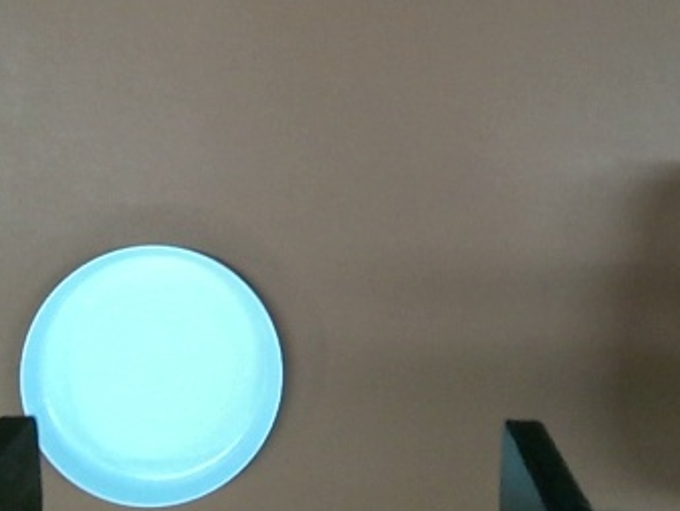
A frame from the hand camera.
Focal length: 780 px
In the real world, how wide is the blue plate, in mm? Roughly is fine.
About 187 mm
